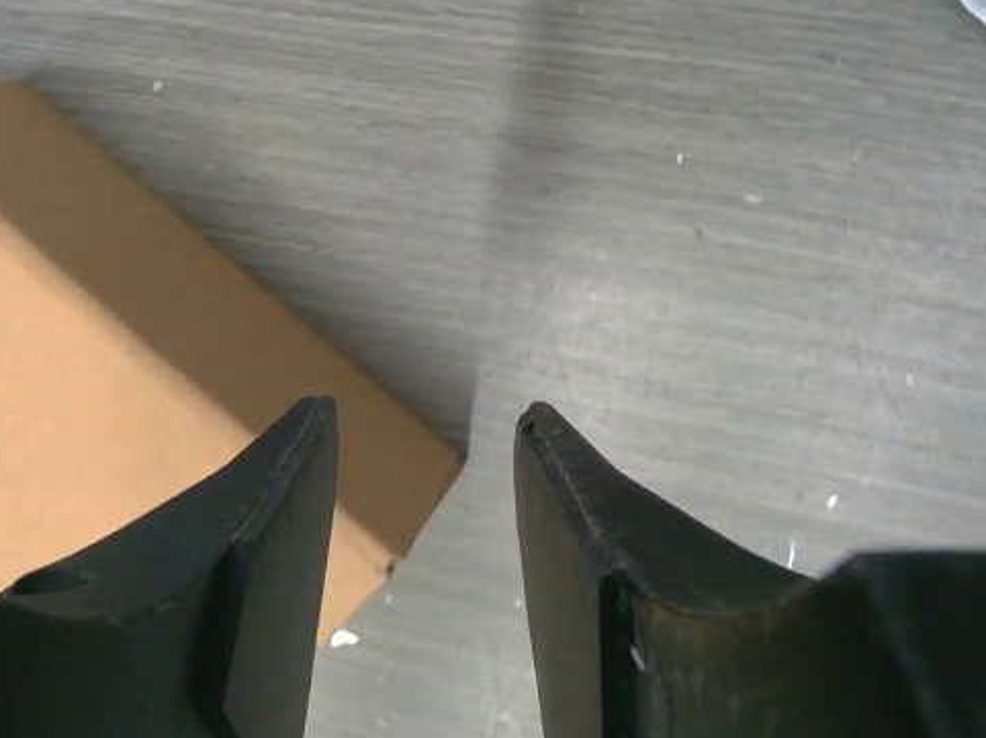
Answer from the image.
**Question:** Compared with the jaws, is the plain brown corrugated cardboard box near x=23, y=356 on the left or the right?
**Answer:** left

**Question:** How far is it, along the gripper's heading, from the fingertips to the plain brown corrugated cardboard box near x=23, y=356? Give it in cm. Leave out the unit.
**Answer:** 5.8

